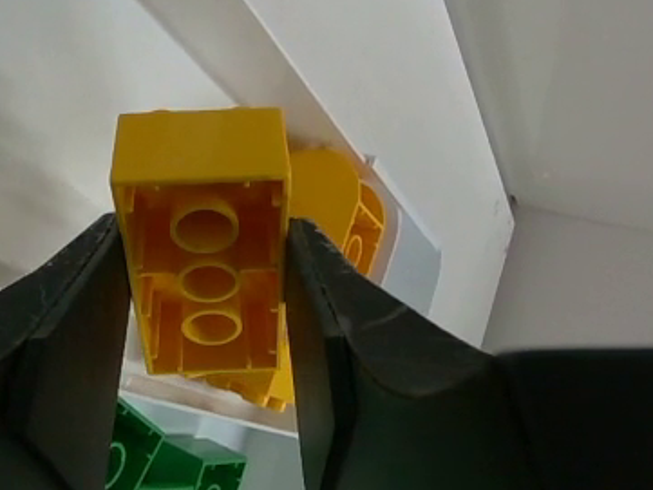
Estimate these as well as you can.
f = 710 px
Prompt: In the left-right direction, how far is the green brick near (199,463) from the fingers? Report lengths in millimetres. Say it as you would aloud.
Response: left by nine millimetres

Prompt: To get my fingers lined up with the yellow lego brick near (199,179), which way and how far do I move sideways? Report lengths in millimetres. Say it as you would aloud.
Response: left by two millimetres

